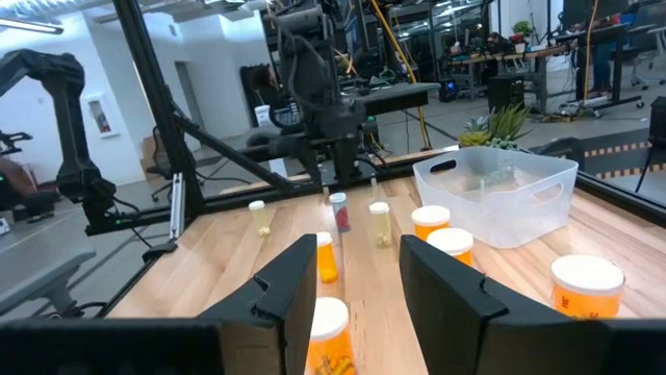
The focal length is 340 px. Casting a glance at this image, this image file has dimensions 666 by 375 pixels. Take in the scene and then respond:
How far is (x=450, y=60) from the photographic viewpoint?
13.731ft

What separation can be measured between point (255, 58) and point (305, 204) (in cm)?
427.0

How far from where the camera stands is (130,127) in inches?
170.28

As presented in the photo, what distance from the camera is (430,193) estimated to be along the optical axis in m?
0.515

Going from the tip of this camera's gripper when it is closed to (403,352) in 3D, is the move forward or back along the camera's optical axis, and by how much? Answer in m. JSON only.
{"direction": "forward", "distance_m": 0.197}

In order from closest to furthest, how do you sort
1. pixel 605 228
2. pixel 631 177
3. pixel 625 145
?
pixel 605 228, pixel 631 177, pixel 625 145

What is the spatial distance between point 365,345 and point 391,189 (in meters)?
0.417

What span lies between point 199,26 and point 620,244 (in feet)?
16.341

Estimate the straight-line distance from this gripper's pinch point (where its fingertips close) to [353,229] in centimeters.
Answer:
45.5

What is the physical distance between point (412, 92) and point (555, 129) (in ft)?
9.512

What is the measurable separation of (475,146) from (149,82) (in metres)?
0.650

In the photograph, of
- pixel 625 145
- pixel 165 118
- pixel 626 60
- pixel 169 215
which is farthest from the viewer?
pixel 626 60

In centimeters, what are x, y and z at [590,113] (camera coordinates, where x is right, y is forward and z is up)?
(274.3, 352.3, 80.4)

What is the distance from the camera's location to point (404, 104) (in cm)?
119.3

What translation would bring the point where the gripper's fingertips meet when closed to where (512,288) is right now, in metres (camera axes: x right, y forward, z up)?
(0.183, 0.247, -0.087)

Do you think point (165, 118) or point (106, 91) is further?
point (106, 91)

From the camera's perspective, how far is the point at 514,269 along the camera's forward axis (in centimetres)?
38.2

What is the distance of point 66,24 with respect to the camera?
152.08 inches

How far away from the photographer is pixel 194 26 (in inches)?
171.71

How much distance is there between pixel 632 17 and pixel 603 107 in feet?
2.834

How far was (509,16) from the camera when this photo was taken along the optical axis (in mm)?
3918

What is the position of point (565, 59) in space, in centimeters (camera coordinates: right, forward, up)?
(265.1, 376.8, 145.9)

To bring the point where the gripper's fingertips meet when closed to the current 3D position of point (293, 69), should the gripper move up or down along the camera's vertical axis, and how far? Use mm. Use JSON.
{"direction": "up", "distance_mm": 178}

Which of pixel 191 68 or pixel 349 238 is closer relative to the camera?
pixel 349 238

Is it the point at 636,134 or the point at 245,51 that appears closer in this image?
the point at 636,134

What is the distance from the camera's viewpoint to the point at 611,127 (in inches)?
118.45

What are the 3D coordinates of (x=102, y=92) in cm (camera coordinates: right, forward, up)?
(-281.3, 411.2, 119.4)
